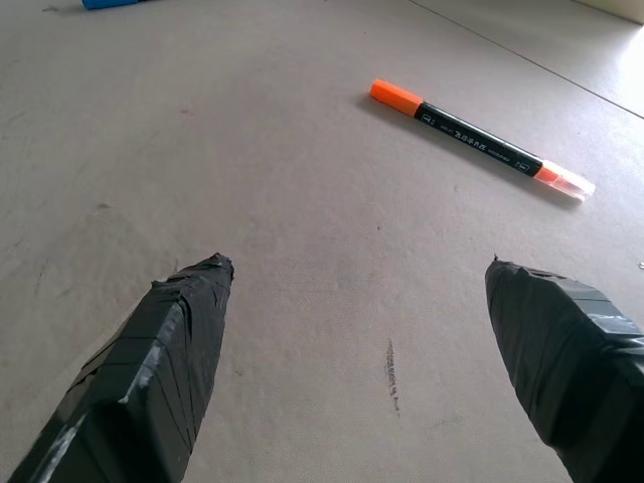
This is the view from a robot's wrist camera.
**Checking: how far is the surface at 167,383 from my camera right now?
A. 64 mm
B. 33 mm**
A.

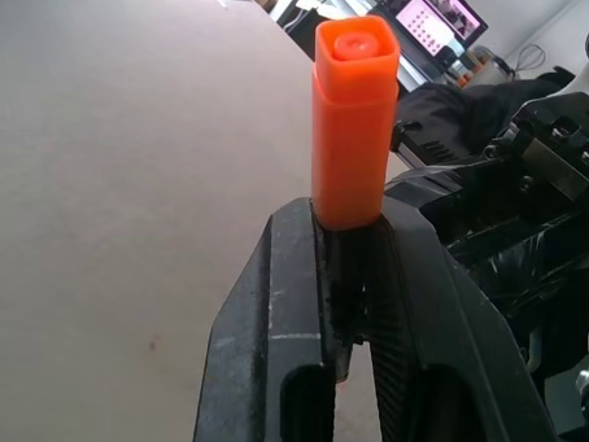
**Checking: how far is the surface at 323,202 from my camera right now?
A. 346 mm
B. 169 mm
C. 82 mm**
C.

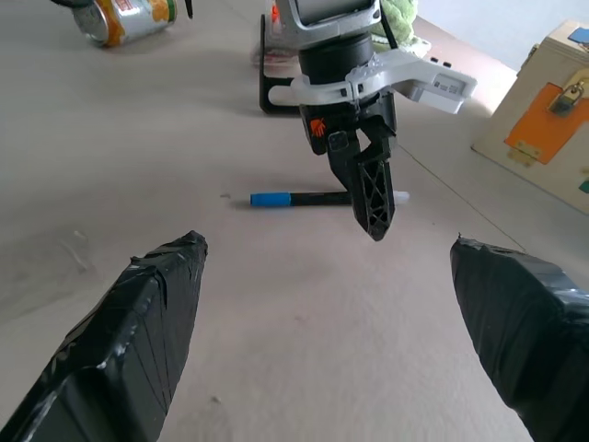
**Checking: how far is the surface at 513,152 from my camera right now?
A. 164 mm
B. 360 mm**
B.

